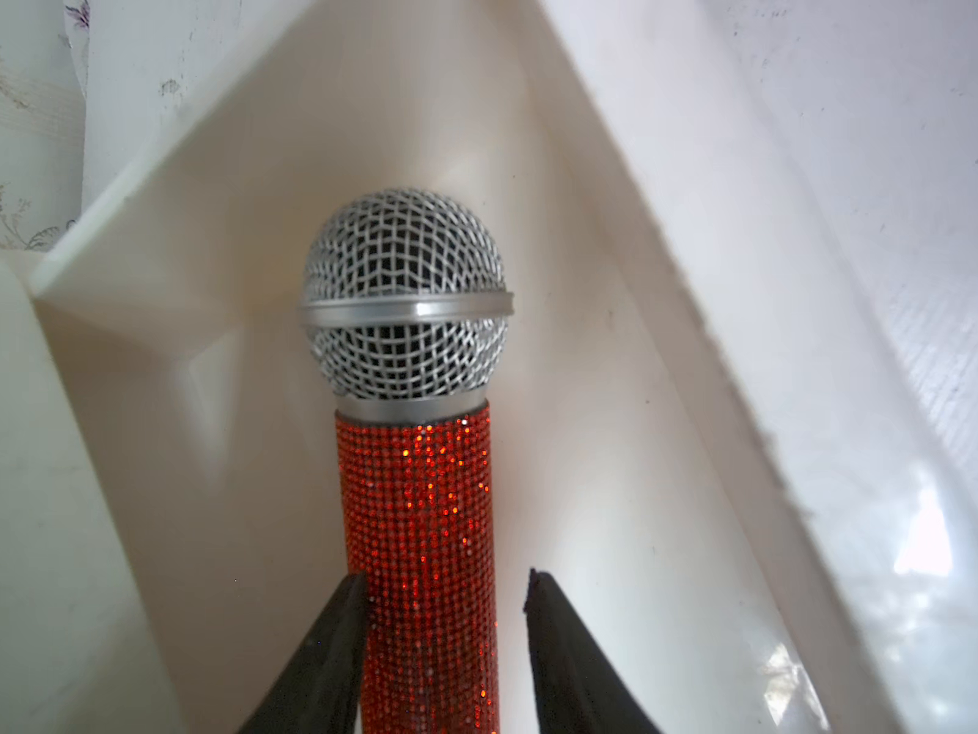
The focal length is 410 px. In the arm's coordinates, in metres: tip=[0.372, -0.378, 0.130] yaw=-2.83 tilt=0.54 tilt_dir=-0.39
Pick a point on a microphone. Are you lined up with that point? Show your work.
Microphone: pixel (413, 445)
Where the gripper would land: (453, 595)
Error right in the image ~ -0.004 m
Error up in the image ~ 0.037 m
Image right, in the arm's axes = (cos(yaw), sin(yaw)) = (cos(-2.83), sin(-2.83)) = (-0.952, -0.307)
Image up, in the arm's axes = (-sin(yaw), cos(yaw)) = (0.307, -0.952)
Move = error right * image right + error up * image up = -0.004 * (-0.952, -0.307) + 0.037 * (0.307, -0.952) = (0.015, -0.034) m
Goal = tip + move = (0.372, -0.378) + (0.015, -0.034) = (0.387, -0.412) m
Distance to move = sqrt(0.015**2 + (-0.034)**2) = 0.037 m
Lined up (within 0.02 m)? 0.037 >= 0.02, so no
